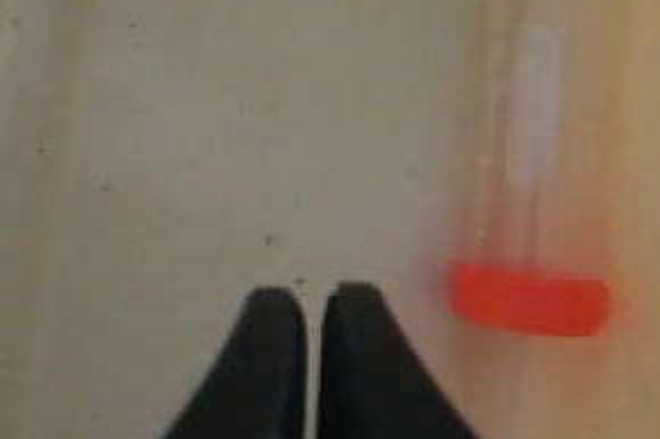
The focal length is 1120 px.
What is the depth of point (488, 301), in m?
0.26
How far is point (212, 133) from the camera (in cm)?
26.4
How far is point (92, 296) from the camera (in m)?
0.26
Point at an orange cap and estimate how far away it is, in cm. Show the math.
Pixel: (531, 296)
Endpoints: (450, 287), (611, 314)
Apparent span = sqrt((611 - 450)^2 + (314 - 287)^2) = 163 px
Real span: about 3.8 cm
Distance = focal length * real span / apparent span = 1120 * 3.8 / 163 = 26.1 cm
